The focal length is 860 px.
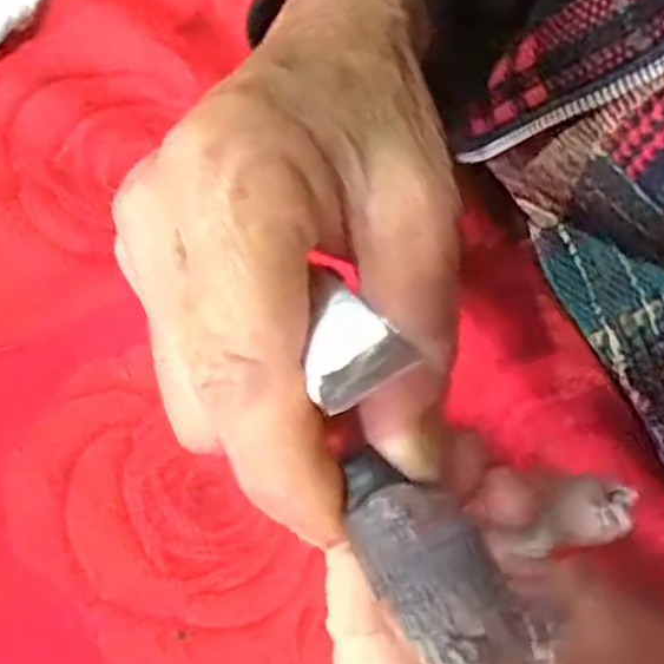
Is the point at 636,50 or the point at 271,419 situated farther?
the point at 636,50

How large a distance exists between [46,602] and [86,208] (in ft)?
0.413

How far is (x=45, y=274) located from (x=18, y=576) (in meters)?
0.096

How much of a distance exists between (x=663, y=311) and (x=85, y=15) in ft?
0.720

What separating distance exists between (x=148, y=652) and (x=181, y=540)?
0.033m

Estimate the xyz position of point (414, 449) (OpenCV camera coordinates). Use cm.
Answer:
(1.6, 2.2, 16.4)

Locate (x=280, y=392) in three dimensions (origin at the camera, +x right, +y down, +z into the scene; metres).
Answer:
(-0.009, 0.011, 0.153)

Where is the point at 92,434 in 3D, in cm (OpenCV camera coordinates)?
(-7.8, 3.3, 27.8)

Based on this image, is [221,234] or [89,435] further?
[89,435]

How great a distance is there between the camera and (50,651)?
255mm

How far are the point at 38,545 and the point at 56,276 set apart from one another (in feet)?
0.283

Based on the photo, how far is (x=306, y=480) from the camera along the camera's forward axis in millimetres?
160

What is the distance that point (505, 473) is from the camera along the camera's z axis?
7.17 inches

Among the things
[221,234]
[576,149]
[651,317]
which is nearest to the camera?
[221,234]

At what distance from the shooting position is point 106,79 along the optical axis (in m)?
0.298

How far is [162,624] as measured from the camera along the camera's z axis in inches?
10.25

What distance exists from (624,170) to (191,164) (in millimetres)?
123

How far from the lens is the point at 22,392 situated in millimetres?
279

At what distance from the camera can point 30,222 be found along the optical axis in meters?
0.283

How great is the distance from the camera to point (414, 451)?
164 mm

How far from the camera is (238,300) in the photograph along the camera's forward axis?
15.1cm

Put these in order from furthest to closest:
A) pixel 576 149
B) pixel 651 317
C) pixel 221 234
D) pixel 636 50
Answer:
1. pixel 651 317
2. pixel 576 149
3. pixel 636 50
4. pixel 221 234

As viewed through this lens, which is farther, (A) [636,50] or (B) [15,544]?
(B) [15,544]
